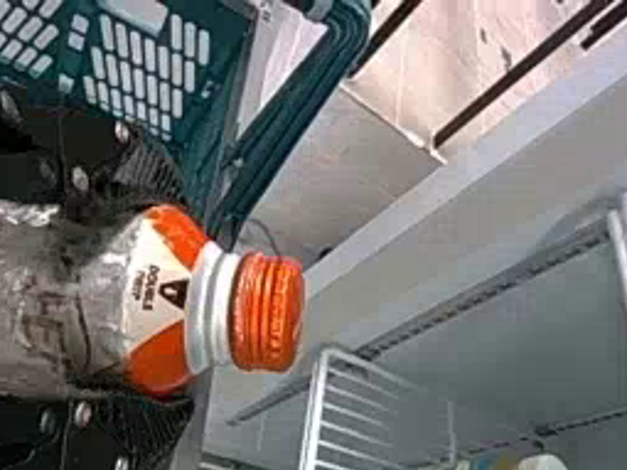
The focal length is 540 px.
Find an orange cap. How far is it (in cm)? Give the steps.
Position in the image: (269, 284)
Edge pixels: (260, 367), (272, 257)
Span in the image = √((272 − 260)² + (367 − 257)²) = 111 px
True span ≈ 3.6 cm
Depth = focal length × true span / span in the image = 540 × 3.6 / 111 = 17.5 cm
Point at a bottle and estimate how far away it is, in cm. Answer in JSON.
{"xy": [57, 313], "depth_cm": 14.8}
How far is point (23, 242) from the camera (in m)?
0.149
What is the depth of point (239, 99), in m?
0.242
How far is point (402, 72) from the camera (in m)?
1.341
